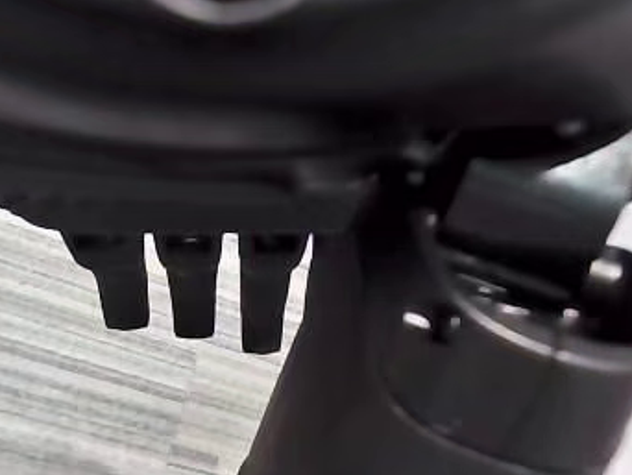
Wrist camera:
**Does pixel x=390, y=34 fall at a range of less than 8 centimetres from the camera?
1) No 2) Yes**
2

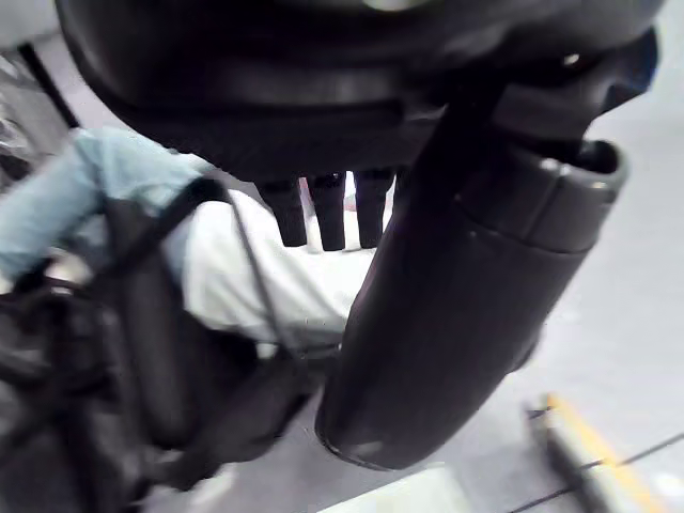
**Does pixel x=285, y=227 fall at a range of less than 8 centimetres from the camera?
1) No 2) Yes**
1

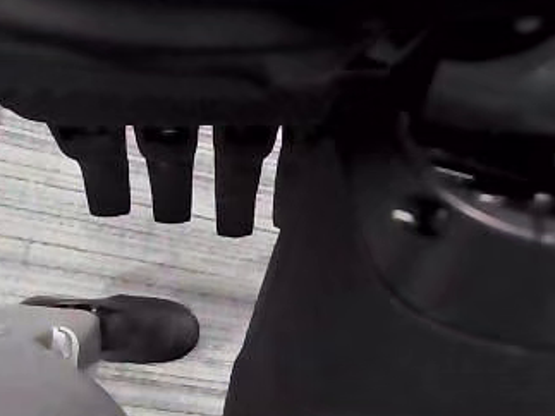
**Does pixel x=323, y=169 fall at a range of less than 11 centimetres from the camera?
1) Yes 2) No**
1

